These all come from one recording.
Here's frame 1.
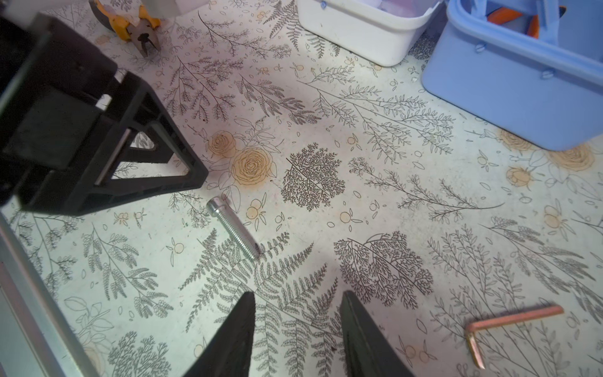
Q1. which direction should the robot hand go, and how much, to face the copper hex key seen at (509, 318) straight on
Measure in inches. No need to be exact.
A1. 6 inches right and 2 inches down

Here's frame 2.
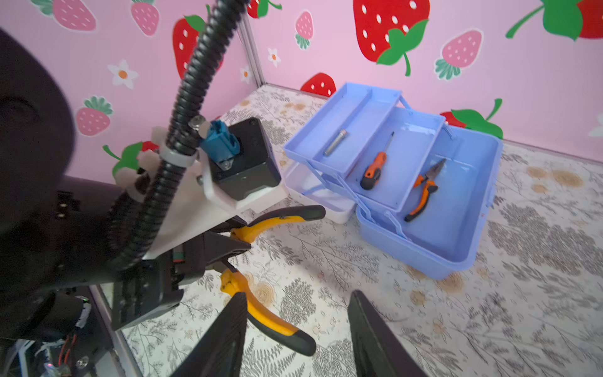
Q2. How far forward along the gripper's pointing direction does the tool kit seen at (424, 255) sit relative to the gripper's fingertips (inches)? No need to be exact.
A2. Approx. 6 inches

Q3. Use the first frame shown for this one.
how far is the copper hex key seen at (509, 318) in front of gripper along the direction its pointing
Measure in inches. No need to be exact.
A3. Approx. 1 inch

